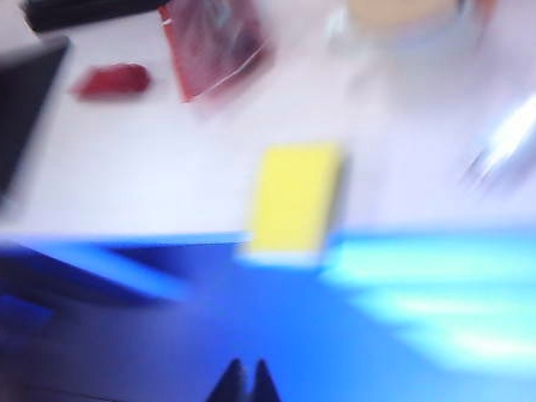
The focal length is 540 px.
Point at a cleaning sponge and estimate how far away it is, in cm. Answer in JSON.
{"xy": [291, 201], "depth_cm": 43.8}
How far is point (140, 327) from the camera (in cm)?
142.1
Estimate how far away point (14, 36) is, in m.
0.888
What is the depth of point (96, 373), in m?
1.414
